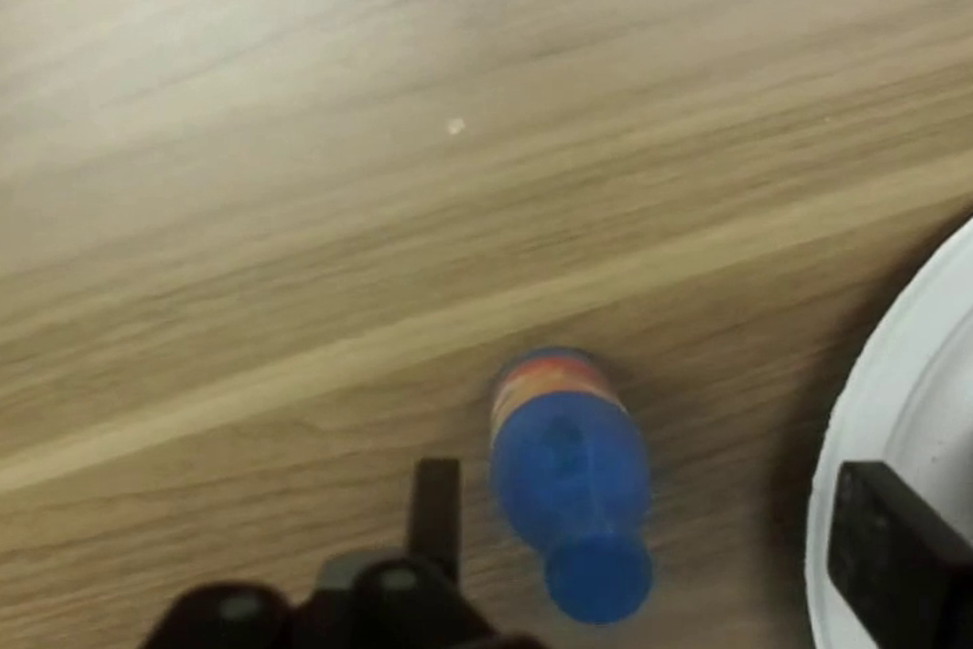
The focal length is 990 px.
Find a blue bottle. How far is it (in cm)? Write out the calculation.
Position in the image: (570, 476)
Opposite edges: (493, 487), (648, 484)
Span in pixels = sqrt((648 - 493)^2 + (487 - 484)^2) = 155 px
Physical span ≈ 3.0 cm
Depth = focal length * physical span / span in pixels = 990 * 3.0 / 155 = 19.2 cm
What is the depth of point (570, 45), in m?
0.24
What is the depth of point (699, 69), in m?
0.24
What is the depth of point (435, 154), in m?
0.25
